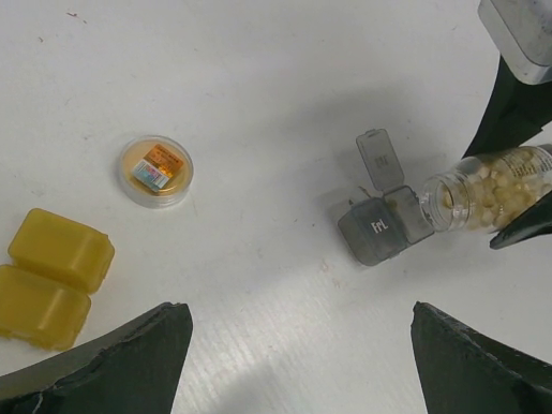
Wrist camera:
What is the remaining forward travel for the fingers to reach the round bottle cap? No need to be exact. Write numbers in words.
Four inches
Is the amber-yellow container at (21, 305) inside 10 inches of the manipulator's finger tips?
Yes
Estimate how far the round bottle cap sits to the left or right of the gripper tips. No need to be exact. Write numbers in words.
Three inches to the left
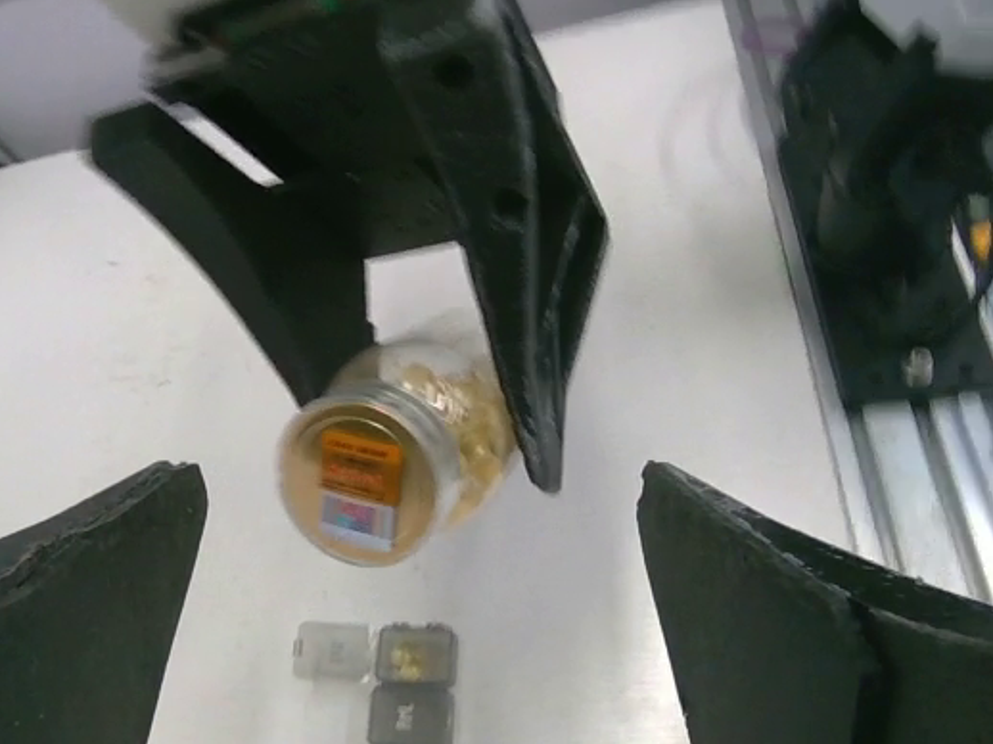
Is the lid at (369, 465) inside 1 inch of the manipulator's finger tips?
Yes
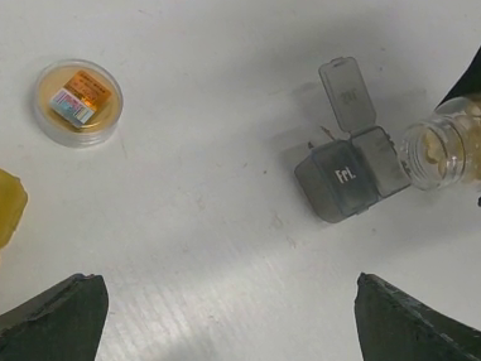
Is the round bottle cap inside 4 inches of the manipulator's finger tips?
No
